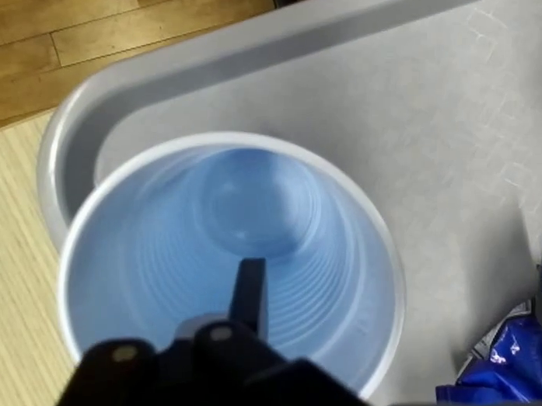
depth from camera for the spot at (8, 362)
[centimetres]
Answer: About 29.1 cm
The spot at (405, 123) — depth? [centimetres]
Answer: About 25.7 cm
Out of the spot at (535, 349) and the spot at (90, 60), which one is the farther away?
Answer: The spot at (90, 60)
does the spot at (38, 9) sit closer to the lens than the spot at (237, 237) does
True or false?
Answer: False
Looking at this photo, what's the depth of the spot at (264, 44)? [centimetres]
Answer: About 24.0 cm
